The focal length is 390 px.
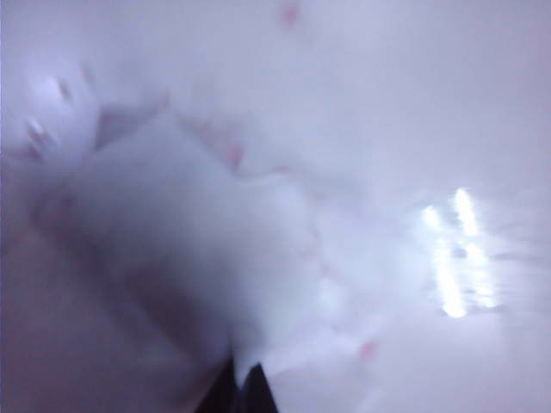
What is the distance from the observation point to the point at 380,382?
0.496 ft

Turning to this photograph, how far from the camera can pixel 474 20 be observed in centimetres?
14.3

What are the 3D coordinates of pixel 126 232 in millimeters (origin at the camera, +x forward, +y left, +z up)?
(121, 48, -8)

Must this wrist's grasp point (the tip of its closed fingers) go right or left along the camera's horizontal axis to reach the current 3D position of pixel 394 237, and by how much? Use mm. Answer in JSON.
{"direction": "right", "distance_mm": 50}

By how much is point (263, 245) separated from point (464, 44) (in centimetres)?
10.3

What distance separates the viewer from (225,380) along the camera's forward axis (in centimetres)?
8.4

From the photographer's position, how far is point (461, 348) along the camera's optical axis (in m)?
0.16

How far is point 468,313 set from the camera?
15.8 centimetres

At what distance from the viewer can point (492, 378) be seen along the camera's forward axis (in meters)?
0.17

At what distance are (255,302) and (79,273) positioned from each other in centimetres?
5.5

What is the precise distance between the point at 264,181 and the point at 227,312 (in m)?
0.04

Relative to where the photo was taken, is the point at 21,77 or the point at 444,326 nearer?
the point at 21,77

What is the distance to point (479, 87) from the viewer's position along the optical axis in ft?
0.48

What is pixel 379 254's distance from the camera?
14.5 cm

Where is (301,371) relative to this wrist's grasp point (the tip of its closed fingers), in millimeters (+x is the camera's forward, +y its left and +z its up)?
(43, -16, -20)

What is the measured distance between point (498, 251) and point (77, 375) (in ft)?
0.52

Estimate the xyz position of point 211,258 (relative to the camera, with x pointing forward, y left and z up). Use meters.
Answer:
(0.125, 0.023, -0.016)

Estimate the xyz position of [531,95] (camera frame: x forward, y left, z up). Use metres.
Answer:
(0.159, -0.101, 0.046)

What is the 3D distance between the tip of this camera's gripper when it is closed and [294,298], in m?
0.04

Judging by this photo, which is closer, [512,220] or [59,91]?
[59,91]

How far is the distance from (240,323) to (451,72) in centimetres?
11.5

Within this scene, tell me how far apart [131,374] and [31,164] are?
70mm

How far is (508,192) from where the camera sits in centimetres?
16.0

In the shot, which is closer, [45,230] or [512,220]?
[45,230]
